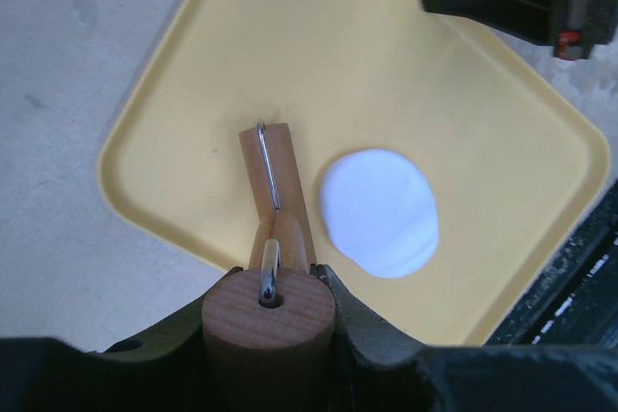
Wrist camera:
1. Teleop here, how wide is the white dough so I can set the jaws, in cm?
7.6 cm
2. Please determine how far apart the wooden roller at [267, 339] and the white dough at [378, 201] are. (Unit: cm)
18.4 cm
